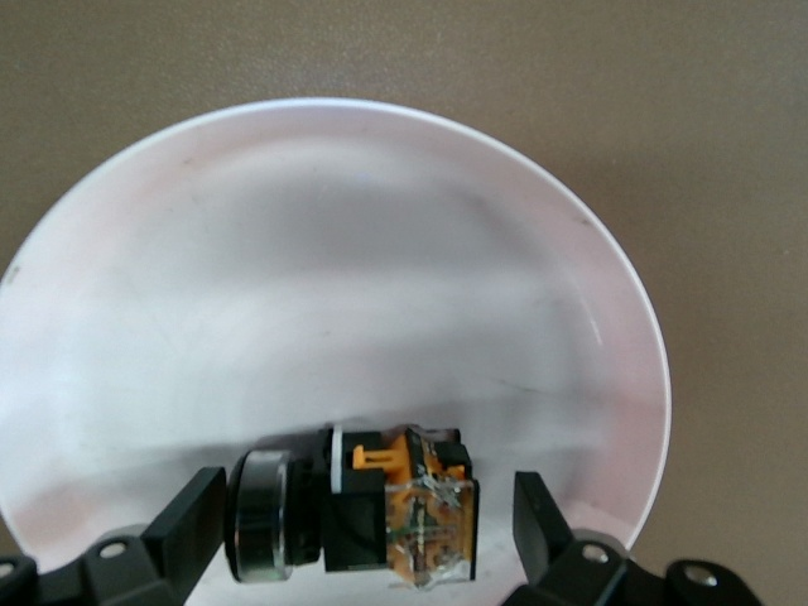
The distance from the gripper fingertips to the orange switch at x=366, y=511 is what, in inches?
around 1.5in
